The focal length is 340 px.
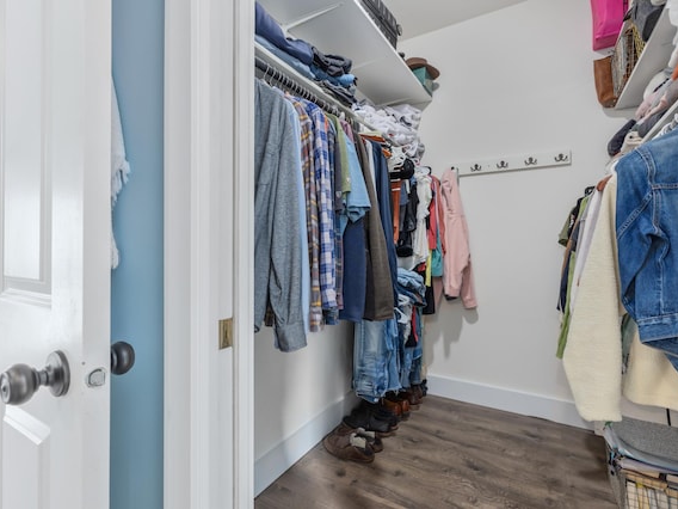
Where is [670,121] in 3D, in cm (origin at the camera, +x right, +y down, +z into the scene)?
(107, -43, 108)

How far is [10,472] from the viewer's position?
607 millimetres

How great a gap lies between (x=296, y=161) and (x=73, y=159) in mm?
668

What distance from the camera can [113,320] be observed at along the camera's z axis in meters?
0.64

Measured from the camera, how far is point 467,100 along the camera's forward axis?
7.87 ft

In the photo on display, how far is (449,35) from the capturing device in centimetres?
244

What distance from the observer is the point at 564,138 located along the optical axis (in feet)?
6.92

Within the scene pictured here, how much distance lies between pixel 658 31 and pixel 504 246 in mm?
1295

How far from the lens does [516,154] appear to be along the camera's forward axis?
7.35 ft

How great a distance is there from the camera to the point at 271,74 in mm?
1251

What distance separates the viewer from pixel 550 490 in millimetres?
1459

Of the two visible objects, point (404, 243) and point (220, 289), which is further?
point (404, 243)

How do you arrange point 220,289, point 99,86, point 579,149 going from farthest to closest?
1. point 579,149
2. point 220,289
3. point 99,86

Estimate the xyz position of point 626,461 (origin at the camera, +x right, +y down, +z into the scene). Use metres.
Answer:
(1.03, 0.74, 1.21)

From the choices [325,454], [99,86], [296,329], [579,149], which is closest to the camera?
[99,86]

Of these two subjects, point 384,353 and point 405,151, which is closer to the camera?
point 384,353

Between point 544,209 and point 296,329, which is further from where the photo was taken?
point 544,209

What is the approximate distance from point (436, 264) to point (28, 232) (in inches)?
82.3

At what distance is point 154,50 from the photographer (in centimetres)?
66

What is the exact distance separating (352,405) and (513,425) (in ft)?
3.18

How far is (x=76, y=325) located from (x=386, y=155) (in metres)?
1.63

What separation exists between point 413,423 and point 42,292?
2.00m

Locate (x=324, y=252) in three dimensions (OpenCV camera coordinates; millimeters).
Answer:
(-49, -6, 1158)
